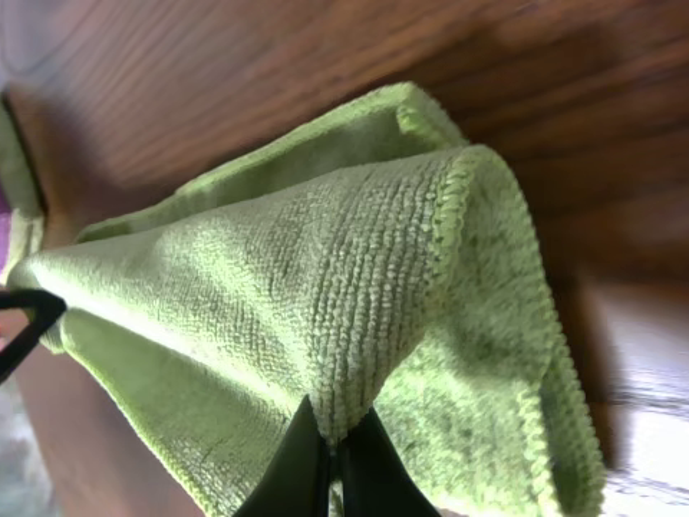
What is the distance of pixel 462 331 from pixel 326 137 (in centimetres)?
6.7

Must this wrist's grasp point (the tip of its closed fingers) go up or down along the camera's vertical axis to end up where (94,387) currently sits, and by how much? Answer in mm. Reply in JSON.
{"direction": "down", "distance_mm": 83}

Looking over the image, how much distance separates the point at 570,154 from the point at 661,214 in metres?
0.019

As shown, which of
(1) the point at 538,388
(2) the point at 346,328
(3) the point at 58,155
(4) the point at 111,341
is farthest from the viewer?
(3) the point at 58,155

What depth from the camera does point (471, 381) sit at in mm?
110

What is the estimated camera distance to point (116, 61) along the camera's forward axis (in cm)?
21.9

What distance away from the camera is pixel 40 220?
1.258 ft

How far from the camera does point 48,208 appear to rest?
1.221ft

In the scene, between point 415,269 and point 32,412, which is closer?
point 415,269

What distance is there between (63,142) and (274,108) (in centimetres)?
23.0

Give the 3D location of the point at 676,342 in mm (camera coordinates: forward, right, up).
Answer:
(89, 62, -16)

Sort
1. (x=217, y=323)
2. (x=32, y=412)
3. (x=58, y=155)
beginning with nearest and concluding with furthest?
(x=217, y=323)
(x=58, y=155)
(x=32, y=412)

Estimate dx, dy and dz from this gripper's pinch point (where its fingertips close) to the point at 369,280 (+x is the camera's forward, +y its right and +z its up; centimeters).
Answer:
(-1.3, 0.8, 3.1)

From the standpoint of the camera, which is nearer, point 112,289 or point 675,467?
point 675,467

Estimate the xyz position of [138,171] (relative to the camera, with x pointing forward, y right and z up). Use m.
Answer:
(0.233, -0.105, 0.044)

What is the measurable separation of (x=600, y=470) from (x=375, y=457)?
64 mm

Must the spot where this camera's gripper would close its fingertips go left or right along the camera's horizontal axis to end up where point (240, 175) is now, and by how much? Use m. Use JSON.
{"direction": "left", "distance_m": 0.034}

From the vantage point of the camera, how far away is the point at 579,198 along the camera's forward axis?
0.309 feet

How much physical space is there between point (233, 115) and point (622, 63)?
0.402 ft

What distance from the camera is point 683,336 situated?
0.088m

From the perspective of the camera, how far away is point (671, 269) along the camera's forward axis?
0.284 feet

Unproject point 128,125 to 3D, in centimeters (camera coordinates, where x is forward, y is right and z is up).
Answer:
(22.7, -10.8, 6.6)

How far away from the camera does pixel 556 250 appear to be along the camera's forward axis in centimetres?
10.0

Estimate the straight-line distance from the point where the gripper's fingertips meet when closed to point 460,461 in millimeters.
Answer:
44

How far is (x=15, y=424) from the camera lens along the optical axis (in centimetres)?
104.1

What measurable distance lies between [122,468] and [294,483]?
441 millimetres

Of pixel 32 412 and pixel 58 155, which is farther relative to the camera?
pixel 32 412
